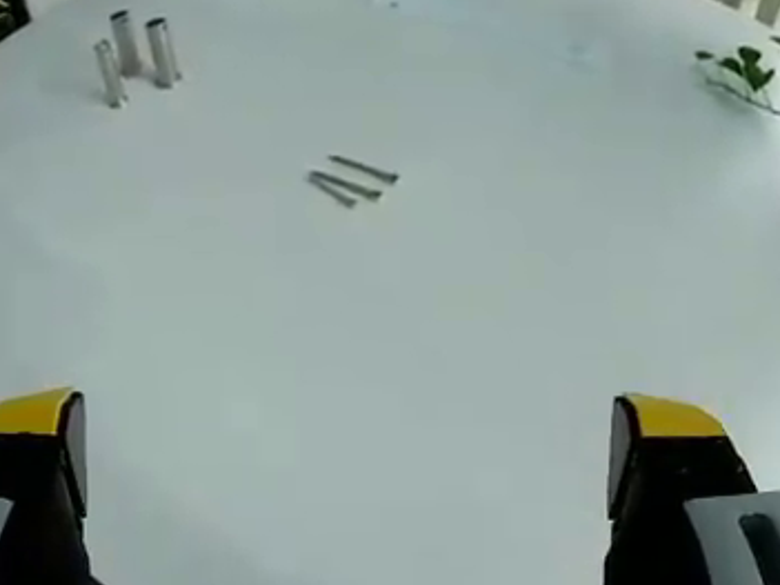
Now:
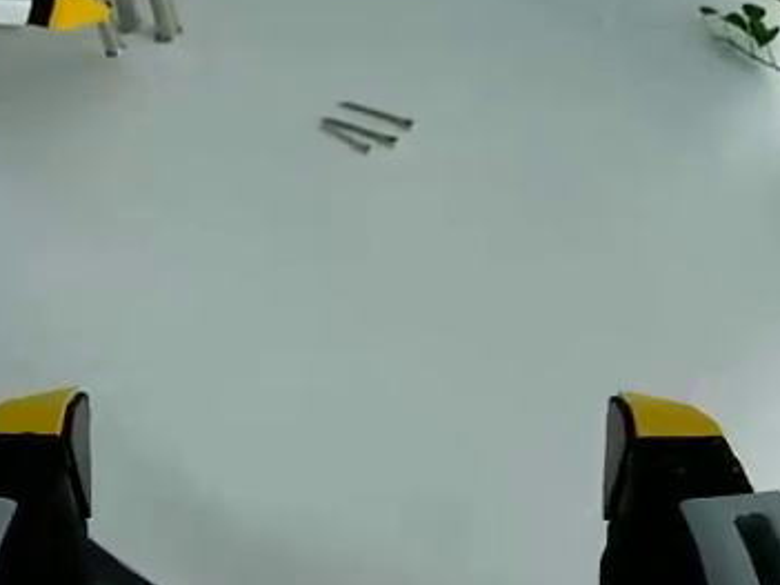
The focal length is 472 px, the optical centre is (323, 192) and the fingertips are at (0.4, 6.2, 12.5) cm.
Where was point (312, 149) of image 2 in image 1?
[300, 202]
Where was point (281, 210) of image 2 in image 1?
[267, 260]
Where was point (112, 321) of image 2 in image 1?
[106, 354]
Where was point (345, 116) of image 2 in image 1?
[332, 170]
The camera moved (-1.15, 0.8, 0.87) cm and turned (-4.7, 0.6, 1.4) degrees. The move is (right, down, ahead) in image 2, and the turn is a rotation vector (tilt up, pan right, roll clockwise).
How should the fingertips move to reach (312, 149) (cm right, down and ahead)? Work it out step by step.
Match in image 1: (300, 202)
Lens distortion: small
Without the rotation = (300, 202) rotated by (4.7, -0.6, -1.4) degrees = (295, 164)
Disparity in x = 295 - 312 = -17 px
Pixels from centre = 295 - 323 = -28 px
Depth = (focal length · move right - pixels from centre · move ahead) / disparity = (472 · (-1.15) - (-28) · 0.87) / (-17) = (-542.8 - (-24.36)) / (-17) = -518.44 / (-17) = 30.5 cm
Right of the camera = (x - centre x) · depth / focal length = (312 - 323) · 30.5 / 472 = -0.7 cm
Down from the camera = (y - centre y) · depth / focal length = (149 - 192) · 30.5 / 472 = -2.8 cm
From the fingertips = (right, down, depth) - fingertips = (-0.7, -2.8, 30.5) - (0.4, 6.2, 12.5) = (-1.1, -9.0, 18.0) cm
Between the fingers? no
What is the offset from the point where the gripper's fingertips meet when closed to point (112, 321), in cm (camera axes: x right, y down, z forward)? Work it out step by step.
Match in image 1: (106, 354)
Lens distortion: too large to triangulate
Depth by eye ≈ 22.4 cm
Right of the camera ≈ -11.1 cm
Down from the camera ≈ 6.8 cm
From the fingertips = (right, down, depth) - fingertips = (-11.1, 6.8, 22.4) - (0.4, 6.2, 12.5) = (-11.5, 0.6, 9.9) cm
Between the fingers? no
